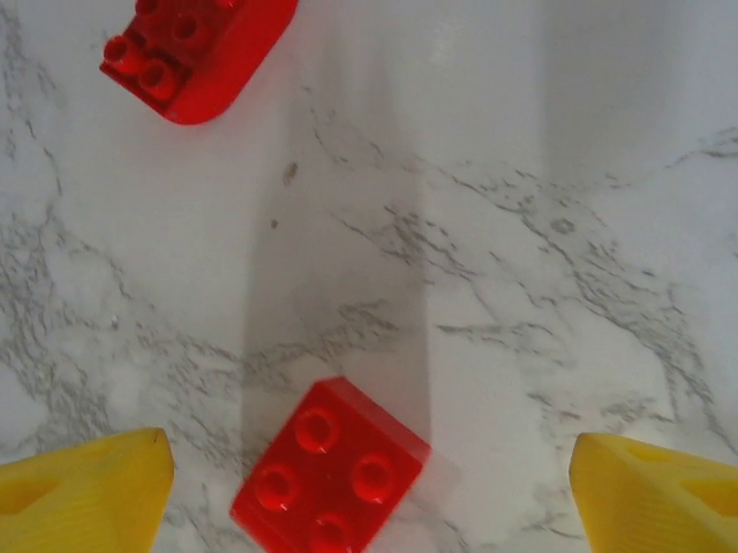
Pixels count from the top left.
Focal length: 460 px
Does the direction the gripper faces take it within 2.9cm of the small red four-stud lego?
Yes
